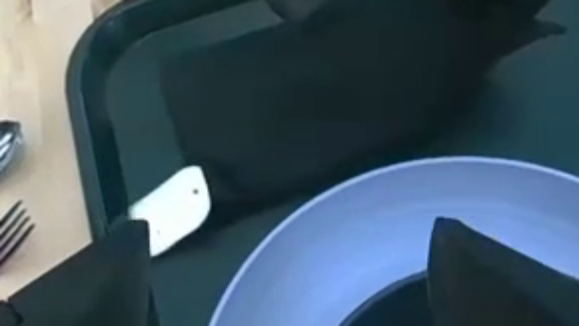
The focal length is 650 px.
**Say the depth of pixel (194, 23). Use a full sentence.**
From the look of it, pixel (194, 23) is 43.8cm from the camera.

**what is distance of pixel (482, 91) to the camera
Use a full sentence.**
The scene depth at pixel (482, 91) is 39.9cm.

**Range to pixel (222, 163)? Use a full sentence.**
Pixel (222, 163) is at a depth of 37.8cm.

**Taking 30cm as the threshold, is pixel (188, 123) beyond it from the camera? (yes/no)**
Yes.

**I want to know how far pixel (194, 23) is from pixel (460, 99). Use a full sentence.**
The distance separating pixel (194, 23) and pixel (460, 99) is roughly 18.0cm.

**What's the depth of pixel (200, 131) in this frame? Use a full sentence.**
The z-distance from the camera to pixel (200, 131) is 39.1cm.

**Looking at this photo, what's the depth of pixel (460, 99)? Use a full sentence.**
The distance from the camera to pixel (460, 99) is 39.7cm.

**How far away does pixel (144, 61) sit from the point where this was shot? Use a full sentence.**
The scene depth at pixel (144, 61) is 42.6cm.

